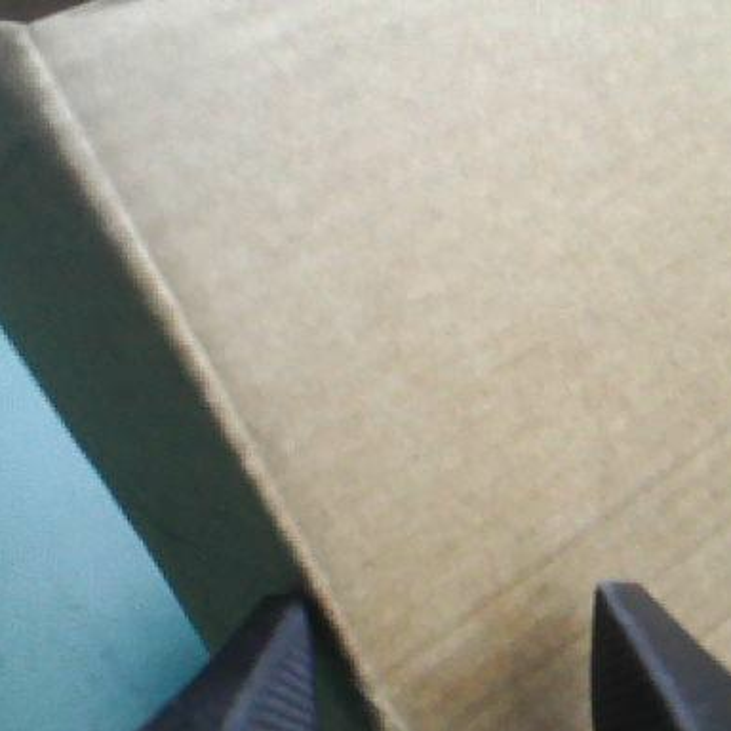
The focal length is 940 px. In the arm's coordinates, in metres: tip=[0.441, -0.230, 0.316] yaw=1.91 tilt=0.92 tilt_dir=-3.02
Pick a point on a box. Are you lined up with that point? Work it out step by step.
Box: at (442, 315)
Spot straight below the gripper: (450, 664)
Gap right in the image ≈ -0.006 m
Gap up in the image ≈ 0.041 m
Image right, in the arm's axes = (cos(yaw), sin(yaw)) = (cos(1.91), sin(1.91)) = (-0.333, 0.943)
Image up, in the arm's axes = (-sin(yaw), cos(yaw)) = (-0.943, -0.333)
Move = gap right × image right + gap up × image up = -0.006 × (-0.333, 0.943) + 0.041 × (-0.943, -0.333) = (-0.037, -0.019) m
New position = tip + move = (0.441, -0.230) + (-0.037, -0.019) = (0.404, -0.249) m
Length of the move = √((-0.037)² + (-0.019)²) = 0.042 m
Lined up (within 0.02 m)? 0.042 ≥ 0.02, so no
